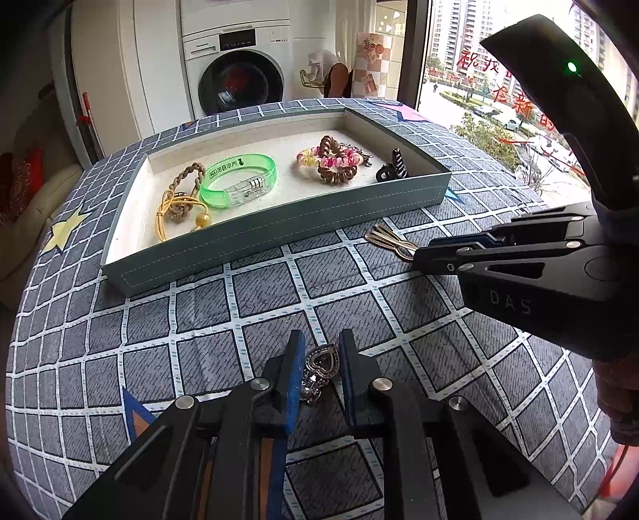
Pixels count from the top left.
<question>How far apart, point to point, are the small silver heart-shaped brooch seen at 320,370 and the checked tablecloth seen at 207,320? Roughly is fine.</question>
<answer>3 inches.</answer>
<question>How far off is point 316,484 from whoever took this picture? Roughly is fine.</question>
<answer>3 inches.</answer>
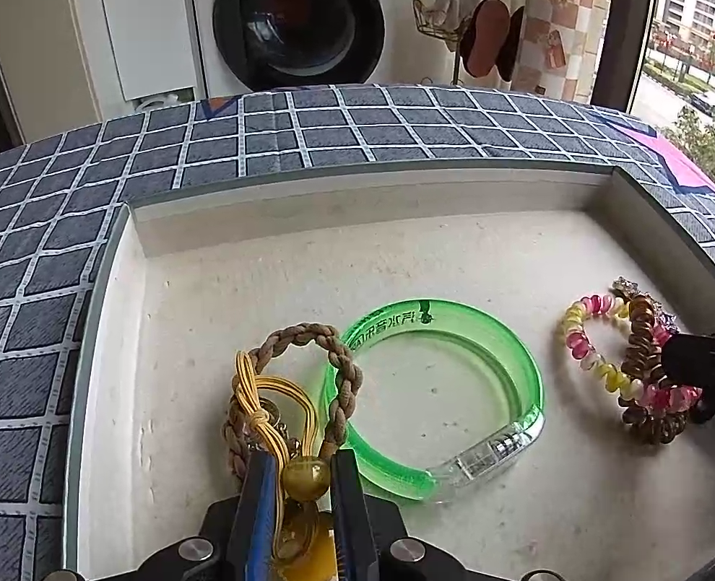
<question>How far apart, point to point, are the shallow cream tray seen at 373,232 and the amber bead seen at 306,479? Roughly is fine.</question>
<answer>6 inches.</answer>
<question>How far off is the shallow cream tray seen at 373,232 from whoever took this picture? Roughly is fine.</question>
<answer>9 inches.</answer>
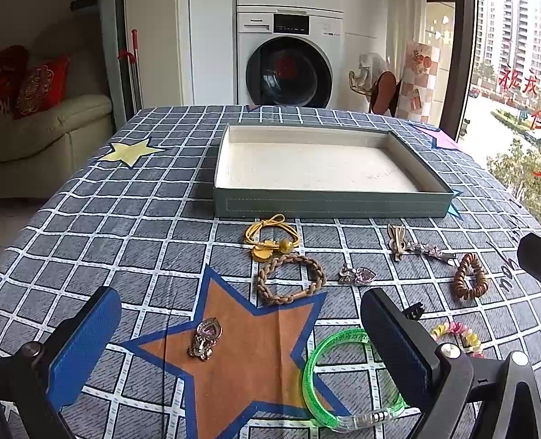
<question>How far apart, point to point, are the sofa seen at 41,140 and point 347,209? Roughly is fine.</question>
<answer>47 inches.</answer>
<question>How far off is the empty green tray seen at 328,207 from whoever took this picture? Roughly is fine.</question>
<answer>12 inches.</answer>
